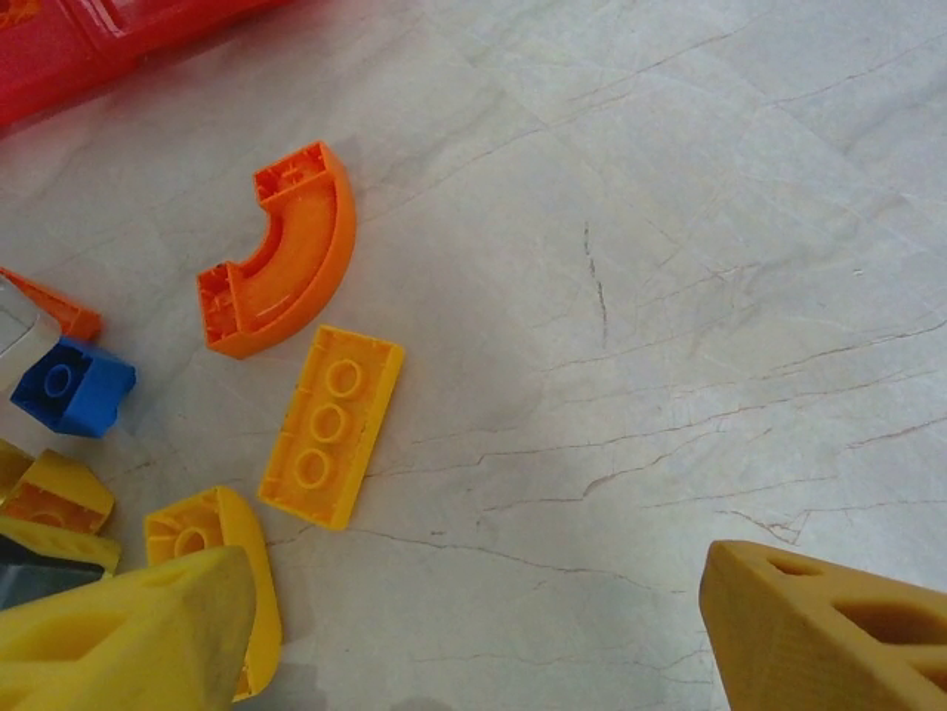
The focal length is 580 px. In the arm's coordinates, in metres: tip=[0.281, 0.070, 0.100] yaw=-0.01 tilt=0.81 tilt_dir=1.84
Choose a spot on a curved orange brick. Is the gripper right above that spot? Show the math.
Curved orange brick: pixel (281, 252)
Where the gripper would land: (557, 560)
Error right in the picture ≈ -0.096 m
Error up in the picture ≈ 0.111 m
Picture right, in the arm's axes = (cos(yaw), sin(yaw)) = (cos(-0.01), sin(-0.01)) = (1.000, -0.010)
Picture up, in the arm's axes = (-sin(yaw), cos(yaw)) = (0.010, 1.000)
Move = error right · picture right + error up · picture up = -0.096 · (1.000, -0.010) + 0.111 · (0.010, 1.000) = (-0.095, 0.112) m
Goal = tip + move = (0.281, 0.070) + (-0.095, 0.112) = (0.186, 0.182) m
Distance to move = √((-0.095)² + 0.112²) = 0.147 m
Lined up (within 0.02 m)? 0.147 ≥ 0.02, so no
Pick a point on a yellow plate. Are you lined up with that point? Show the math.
Yellow plate: pixel (333, 425)
Where the gripper would land: (557, 560)
Error right in the picture ≈ -0.072 m
Error up in the picture ≈ 0.043 m
Picture right, in the arm's axes = (cos(yaw), sin(yaw)) = (cos(-0.01), sin(-0.01)) = (1.000, -0.010)
Picture up, in the arm's axes = (-sin(yaw), cos(yaw)) = (0.010, 1.000)
Move = error right · picture right + error up · picture up = -0.072 · (1.000, -0.010) + 0.043 · (0.010, 1.000) = (-0.072, 0.044) m
Goal = tip + move = (0.281, 0.070) + (-0.072, 0.044) = (0.209, 0.114) m
Distance to move = √((-0.072)² + 0.044²) = 0.084 m
Lined up (within 0.02 m)? 0.084 ≥ 0.02, so no
